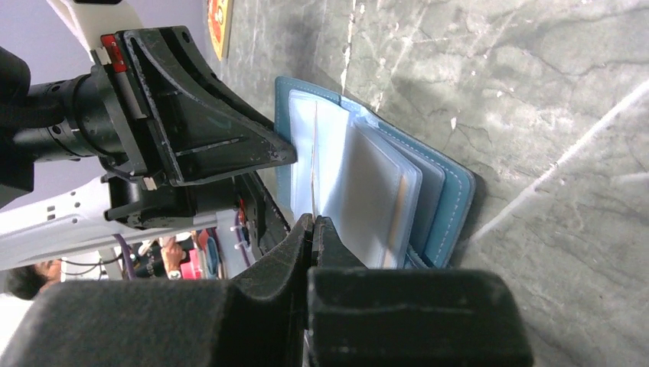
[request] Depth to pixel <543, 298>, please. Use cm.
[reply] The depth of pixel <543, 298> is 10.3 cm.
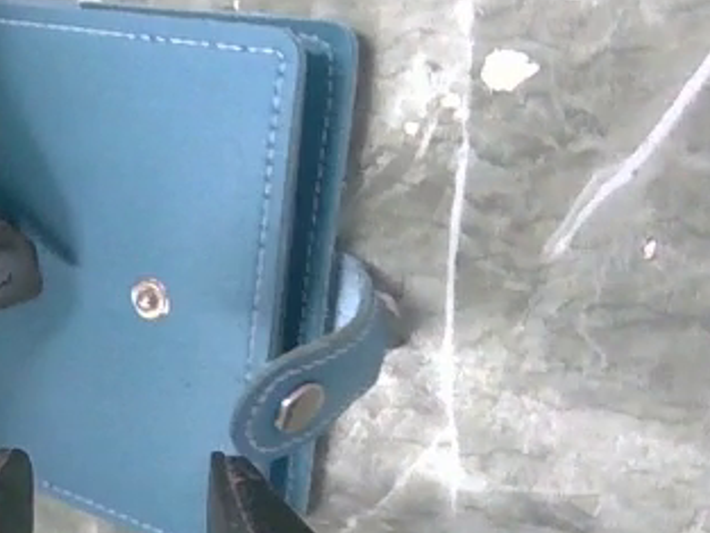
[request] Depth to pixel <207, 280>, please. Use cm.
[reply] The depth of pixel <207, 280> is 18.4 cm.
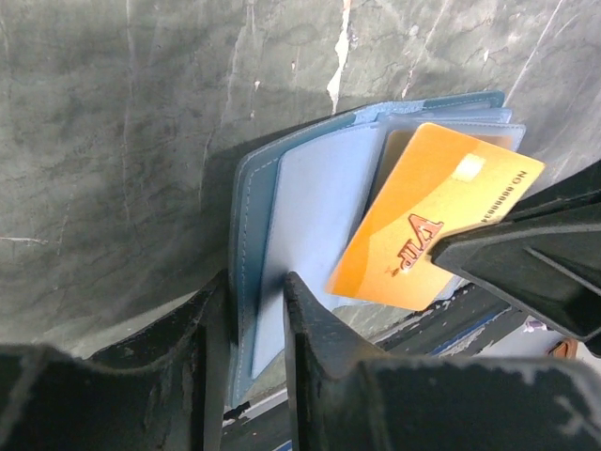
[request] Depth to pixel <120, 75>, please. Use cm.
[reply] The depth of pixel <120, 75> is 9.6 cm.
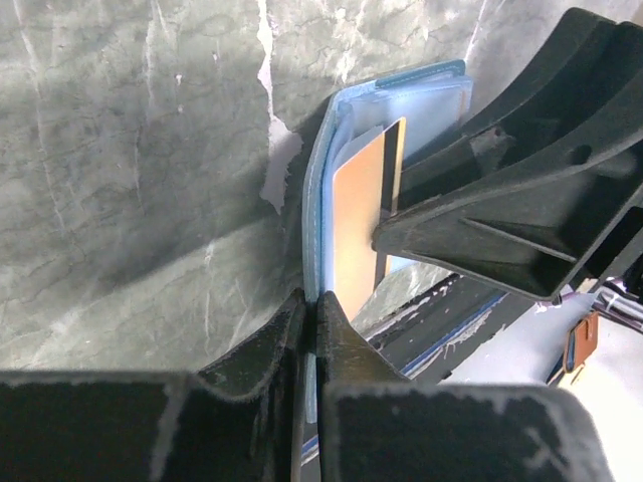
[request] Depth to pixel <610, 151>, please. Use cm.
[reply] The depth of pixel <610, 151> is 14.1 cm.
